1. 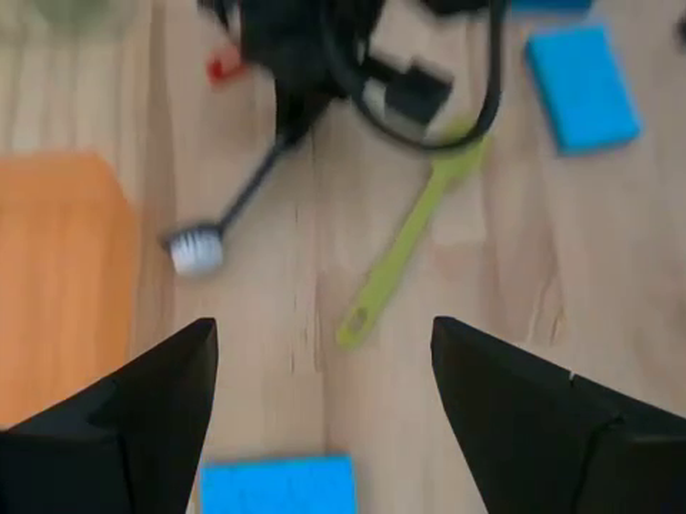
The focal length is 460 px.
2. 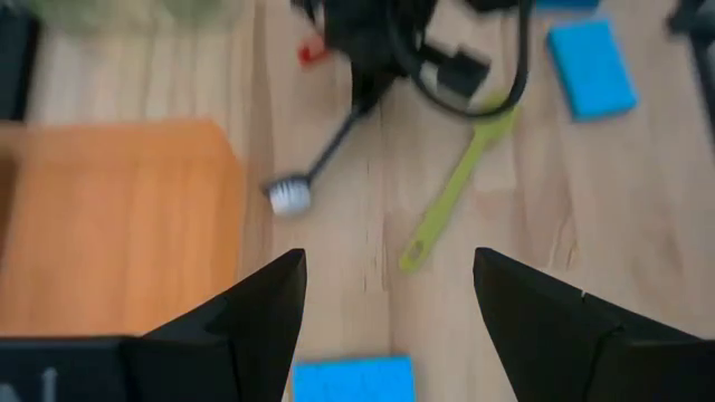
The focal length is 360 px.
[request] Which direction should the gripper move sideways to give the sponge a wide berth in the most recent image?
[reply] Left.
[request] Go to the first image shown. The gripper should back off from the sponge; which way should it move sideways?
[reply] Left.
